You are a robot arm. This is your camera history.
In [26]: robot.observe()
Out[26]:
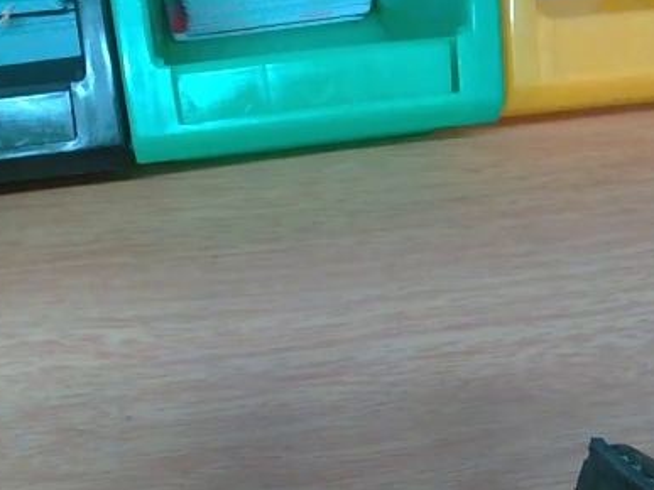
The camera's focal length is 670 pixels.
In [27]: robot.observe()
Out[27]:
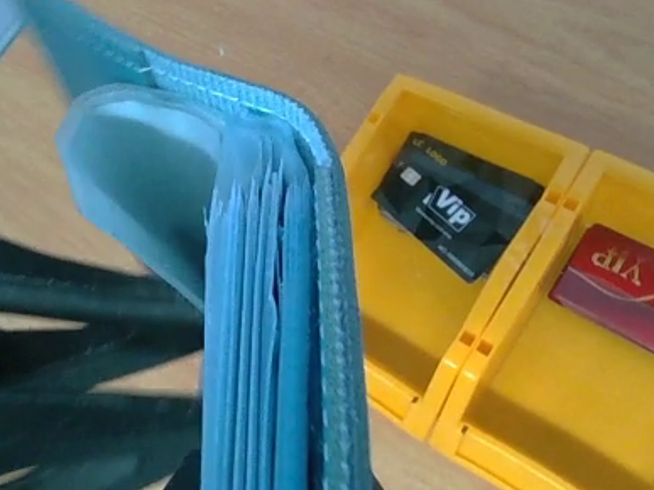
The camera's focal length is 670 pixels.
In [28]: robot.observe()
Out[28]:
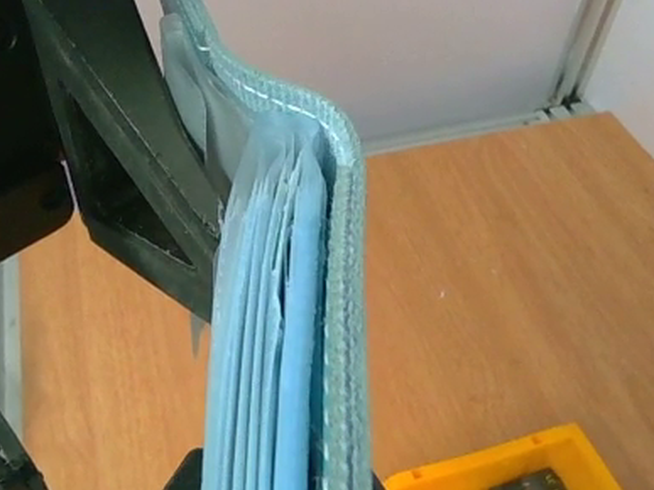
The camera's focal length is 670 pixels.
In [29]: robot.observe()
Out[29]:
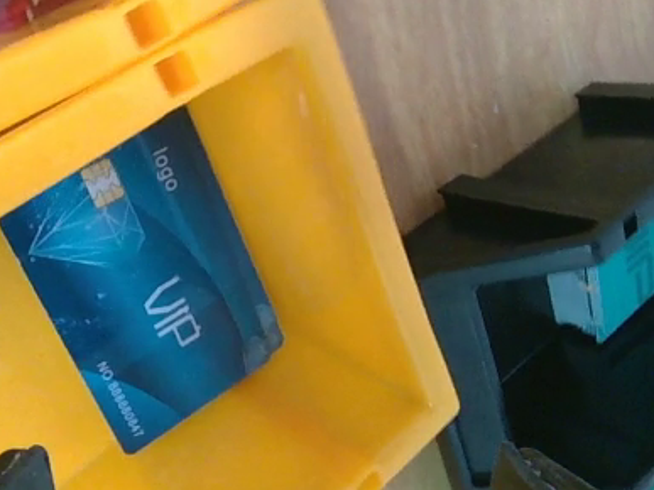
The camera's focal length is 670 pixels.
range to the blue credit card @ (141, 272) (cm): 17.6
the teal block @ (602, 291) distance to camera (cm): 30.3
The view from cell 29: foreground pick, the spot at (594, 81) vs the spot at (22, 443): spot at (22, 443)
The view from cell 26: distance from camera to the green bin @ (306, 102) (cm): 21.3
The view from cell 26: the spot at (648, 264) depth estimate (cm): 21.7
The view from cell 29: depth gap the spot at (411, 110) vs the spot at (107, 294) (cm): 8.3
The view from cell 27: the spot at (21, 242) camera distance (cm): 52.0
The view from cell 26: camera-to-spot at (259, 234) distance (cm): 22.0
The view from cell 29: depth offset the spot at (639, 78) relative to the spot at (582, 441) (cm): 6.0
